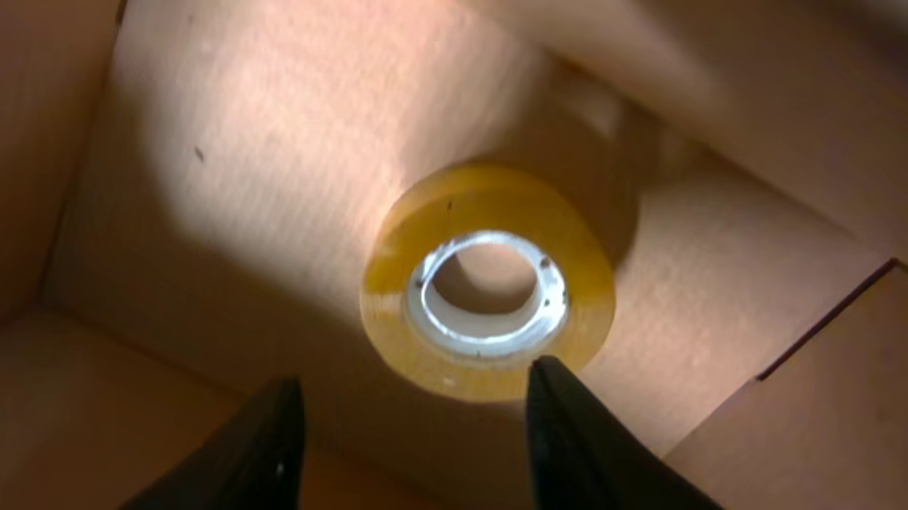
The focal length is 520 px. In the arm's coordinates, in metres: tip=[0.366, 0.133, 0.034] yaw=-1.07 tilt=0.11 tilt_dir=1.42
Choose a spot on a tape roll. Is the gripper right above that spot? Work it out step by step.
Tape roll: at (488, 279)
Where the gripper would land: (411, 329)
Gap right in the picture ≈ 0.019 m
Gap up in the picture ≈ 0.006 m
Picture right, in the arm's axes = (cos(yaw), sin(yaw)) = (cos(-1.07), sin(-1.07)) = (0.480, -0.877)
Picture up, in the arm's axes = (-sin(yaw), cos(yaw)) = (0.877, 0.480)
Move = gap right · picture right + gap up · picture up = 0.019 · (0.480, -0.877) + 0.006 · (0.877, 0.480) = (0.014, -0.014) m
Goal = tip + move = (0.366, 0.133) + (0.014, -0.014) = (0.380, 0.119) m
Length of the move = √(0.014² + (-0.014)²) = 0.01980 m
Lined up (within 0.02 m)? 0.01980 < 0.02, so yes
